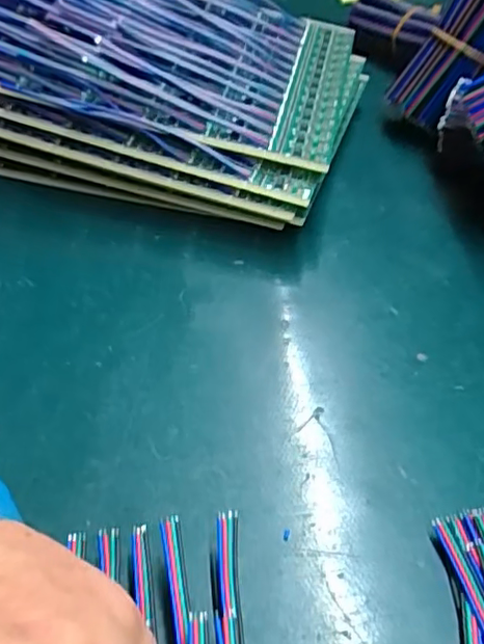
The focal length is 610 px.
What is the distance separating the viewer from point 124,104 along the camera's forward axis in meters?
0.32

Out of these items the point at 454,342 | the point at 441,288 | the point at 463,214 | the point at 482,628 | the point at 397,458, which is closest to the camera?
the point at 482,628

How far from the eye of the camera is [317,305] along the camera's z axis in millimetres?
296

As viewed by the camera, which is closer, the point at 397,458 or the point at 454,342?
the point at 397,458

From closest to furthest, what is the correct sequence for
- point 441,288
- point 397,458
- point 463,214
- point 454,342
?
point 397,458 → point 454,342 → point 441,288 → point 463,214

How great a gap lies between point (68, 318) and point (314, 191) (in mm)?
140

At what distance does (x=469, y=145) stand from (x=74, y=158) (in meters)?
0.23

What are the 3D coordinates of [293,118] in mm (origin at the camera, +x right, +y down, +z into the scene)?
(28, -110, 346)

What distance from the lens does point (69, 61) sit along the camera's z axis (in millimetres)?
328

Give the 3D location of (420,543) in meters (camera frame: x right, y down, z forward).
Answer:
(0.063, 0.079, 0.212)

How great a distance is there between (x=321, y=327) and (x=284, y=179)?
84 millimetres

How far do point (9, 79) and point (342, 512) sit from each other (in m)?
0.27

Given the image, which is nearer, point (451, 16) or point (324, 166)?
point (324, 166)

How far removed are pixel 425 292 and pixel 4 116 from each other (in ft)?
0.76

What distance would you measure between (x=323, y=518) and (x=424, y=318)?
0.397 ft

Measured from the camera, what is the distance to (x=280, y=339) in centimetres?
27.9

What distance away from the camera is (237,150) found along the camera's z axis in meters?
0.32

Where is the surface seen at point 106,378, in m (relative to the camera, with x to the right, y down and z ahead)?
(-0.058, 0.024, 0.262)

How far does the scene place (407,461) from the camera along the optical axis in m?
0.23

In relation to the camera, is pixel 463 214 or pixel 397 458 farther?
pixel 463 214

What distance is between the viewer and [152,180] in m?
0.32

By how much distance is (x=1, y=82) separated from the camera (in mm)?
322

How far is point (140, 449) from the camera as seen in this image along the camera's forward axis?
237 millimetres
